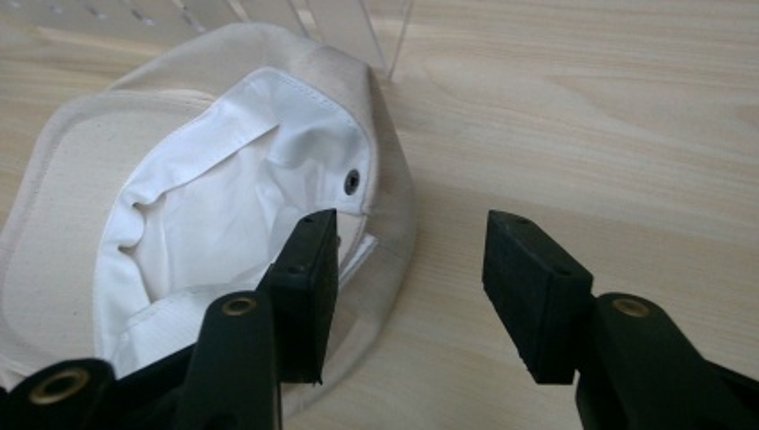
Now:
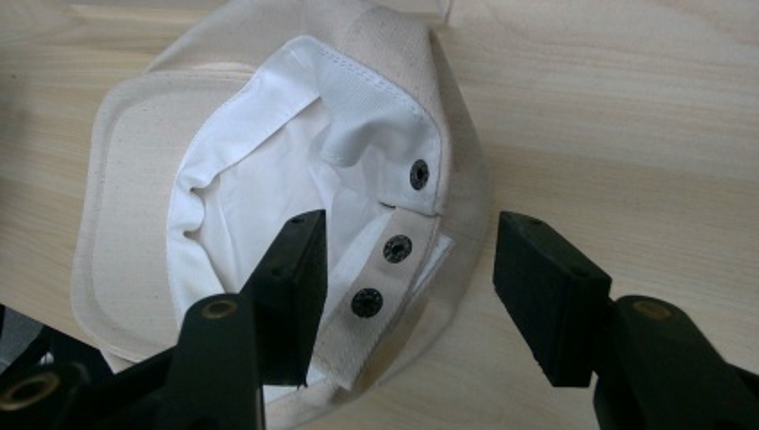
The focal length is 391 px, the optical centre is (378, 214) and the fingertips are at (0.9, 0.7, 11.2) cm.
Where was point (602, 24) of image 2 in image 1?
[512, 92]
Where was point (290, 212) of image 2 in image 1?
[233, 232]
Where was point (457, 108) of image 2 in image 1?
[389, 137]
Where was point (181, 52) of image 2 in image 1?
[146, 76]
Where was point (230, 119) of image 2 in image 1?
[184, 141]
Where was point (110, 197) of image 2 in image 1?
[41, 209]
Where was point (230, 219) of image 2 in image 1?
[170, 237]
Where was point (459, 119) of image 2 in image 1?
[390, 146]
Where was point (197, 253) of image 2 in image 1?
[130, 269]
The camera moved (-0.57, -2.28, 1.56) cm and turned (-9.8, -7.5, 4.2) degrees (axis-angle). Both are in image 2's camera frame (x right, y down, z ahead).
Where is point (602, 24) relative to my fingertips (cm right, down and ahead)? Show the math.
Same point in image 1: (512, 92)
Lens distortion: small
With the camera's turn undone = (512, 92) rotated by (9.8, 7.5, -4.2) degrees = (572, -9)
Shift in y = -9 - 24 = -33 px
Pixels from centre = -9 - 214 = -223 px
Depth = (focal length * move down - pixels from centre * move ahead) / shift = (391 * (-2.28) - (-223) * 1.56) / (-33) = (-891.48 - (-347.88)) / (-33) = -543.6 / (-33) = 16.5 cm
Right of the camera ~ 9.6 cm
Down from the camera ~ -8.1 cm
Offset = (right, down, depth) - fingertips = (9.6, -8.1, 16.5) - (0.9, 0.7, 11.2) = (8.7, -8.8, 5.3) cm
Between the fingers? no
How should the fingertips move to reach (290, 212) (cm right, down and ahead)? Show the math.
Same point in image 1: (233, 232)
Lens distortion: small
With the camera's turn undone = (233, 232) rotated by (9.8, 7.5, -4.2) degrees = (288, 174)
Shift in y = 174 - 212 = -38 px
Pixels from centre = 174 - 214 = -40 px
Depth = (focal length * move down - pixels from centre * move ahead) / shift = (391 * (-2.28) - (-40) * 1.56) / (-38) = (-891.48 - (-62.4)) / (-38) = -829.08 / (-38) = 21.8 cm
Right of the camera = (x - centre x) * depth / focal length = (290 - 378) * 21.8 / 391 = -4.9 cm
Down from the camera = (y - centre y) * depth / focal length = (212 - 214) * 21.8 / 391 = -0.1 cm
Offset = (right, down, depth) - fingertips = (-4.9, -0.1, 21.8) - (0.9, 0.7, 11.2) = (-5.8, -0.8, 10.6) cm
Between the fingers? no
